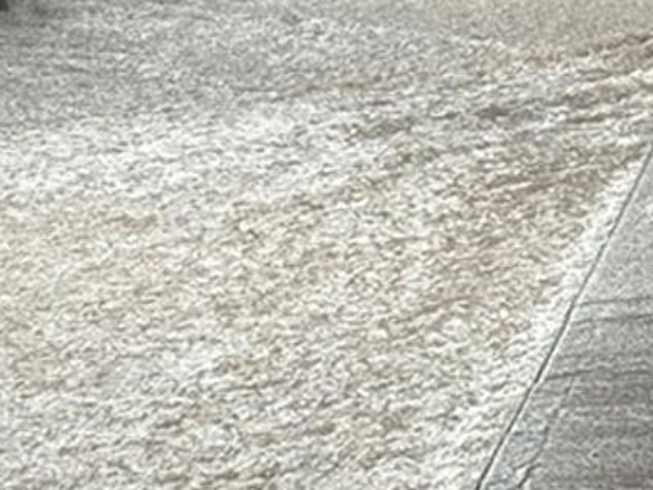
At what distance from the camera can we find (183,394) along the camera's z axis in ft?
29.5

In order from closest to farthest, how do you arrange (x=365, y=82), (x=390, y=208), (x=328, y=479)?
(x=328, y=479) → (x=390, y=208) → (x=365, y=82)

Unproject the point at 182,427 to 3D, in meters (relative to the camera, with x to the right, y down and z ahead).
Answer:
(-0.33, 0.42, 8.53)

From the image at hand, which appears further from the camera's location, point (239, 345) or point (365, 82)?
point (365, 82)

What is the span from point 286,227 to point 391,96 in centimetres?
460

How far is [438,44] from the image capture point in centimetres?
1990

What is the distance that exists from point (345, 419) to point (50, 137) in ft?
22.5

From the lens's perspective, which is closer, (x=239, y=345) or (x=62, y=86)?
(x=239, y=345)

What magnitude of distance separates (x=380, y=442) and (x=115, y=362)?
1404 millimetres

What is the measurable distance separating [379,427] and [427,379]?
65cm

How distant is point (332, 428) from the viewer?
27.7 feet

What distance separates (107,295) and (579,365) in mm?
2135

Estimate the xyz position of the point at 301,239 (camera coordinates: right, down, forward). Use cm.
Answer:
(-8, -2, 1186)

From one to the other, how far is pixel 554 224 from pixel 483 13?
1029 centimetres

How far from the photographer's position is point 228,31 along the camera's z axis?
21326mm

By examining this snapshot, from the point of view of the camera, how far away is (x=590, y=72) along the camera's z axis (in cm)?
1757

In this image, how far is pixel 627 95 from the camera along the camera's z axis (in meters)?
16.2

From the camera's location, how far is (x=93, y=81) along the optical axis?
18018 mm

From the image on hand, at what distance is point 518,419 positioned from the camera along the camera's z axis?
822cm

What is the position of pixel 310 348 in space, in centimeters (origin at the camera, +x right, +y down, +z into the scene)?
(-4, 27, 966)

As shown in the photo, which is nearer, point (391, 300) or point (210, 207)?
point (391, 300)

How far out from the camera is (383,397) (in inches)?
348

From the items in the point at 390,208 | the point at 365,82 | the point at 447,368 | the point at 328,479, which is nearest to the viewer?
the point at 328,479
